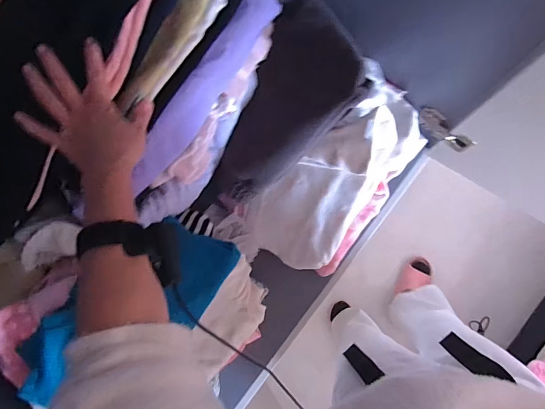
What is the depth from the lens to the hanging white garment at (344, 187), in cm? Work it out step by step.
Edges: (257, 249), (408, 103)
Real size across the view ≈ 35.4 cm
Size in the image = √((408 − 257)² + (249 − 103)²) = 210 px
Focal length ≈ 360 px
Depth = focal length × real size ÷ size in the image = 360 × 35.4 ÷ 210 = 60.7 cm
